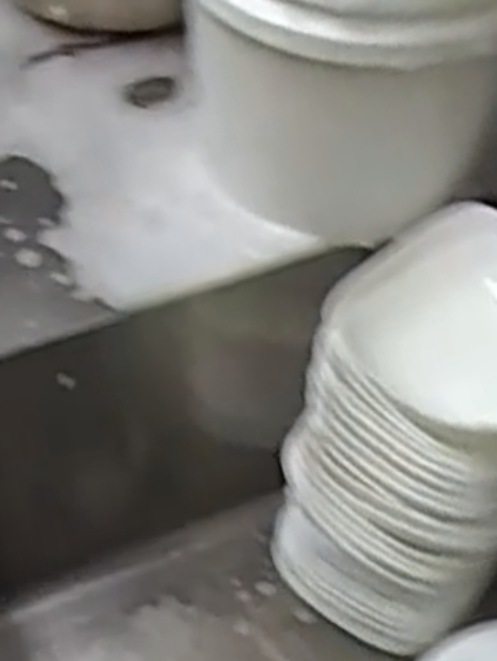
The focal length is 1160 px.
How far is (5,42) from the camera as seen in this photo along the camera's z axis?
33.21 inches

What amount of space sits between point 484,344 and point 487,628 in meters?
0.204

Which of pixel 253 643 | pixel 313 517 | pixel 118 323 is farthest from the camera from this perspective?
pixel 253 643

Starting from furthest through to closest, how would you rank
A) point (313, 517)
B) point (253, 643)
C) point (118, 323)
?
1. point (253, 643)
2. point (313, 517)
3. point (118, 323)

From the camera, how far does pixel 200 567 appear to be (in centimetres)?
91.3

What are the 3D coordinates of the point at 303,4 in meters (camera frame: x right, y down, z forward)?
(0.028, -0.166, 0.590)

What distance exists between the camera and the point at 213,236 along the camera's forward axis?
715 millimetres

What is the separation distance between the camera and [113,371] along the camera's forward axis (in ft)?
2.453

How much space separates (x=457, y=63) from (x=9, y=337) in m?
0.298

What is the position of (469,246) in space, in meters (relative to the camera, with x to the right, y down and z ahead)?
(0.137, -0.052, 0.723)

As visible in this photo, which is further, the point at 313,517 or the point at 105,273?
the point at 313,517

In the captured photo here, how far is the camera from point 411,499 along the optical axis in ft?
2.280

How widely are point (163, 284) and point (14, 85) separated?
22.3cm

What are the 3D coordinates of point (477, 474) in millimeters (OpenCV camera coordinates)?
(131, 82, 667)

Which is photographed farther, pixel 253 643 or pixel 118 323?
pixel 253 643

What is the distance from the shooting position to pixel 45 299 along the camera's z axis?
70.4cm

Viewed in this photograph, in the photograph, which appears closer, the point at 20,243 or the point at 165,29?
the point at 20,243

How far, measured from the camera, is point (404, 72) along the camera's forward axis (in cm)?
63.5

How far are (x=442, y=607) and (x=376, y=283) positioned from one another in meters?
0.247

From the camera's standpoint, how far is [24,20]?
2.754 ft

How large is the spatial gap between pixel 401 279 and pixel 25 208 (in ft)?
0.800

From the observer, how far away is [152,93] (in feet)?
2.749

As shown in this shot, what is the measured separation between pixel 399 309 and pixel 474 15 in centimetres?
18.4
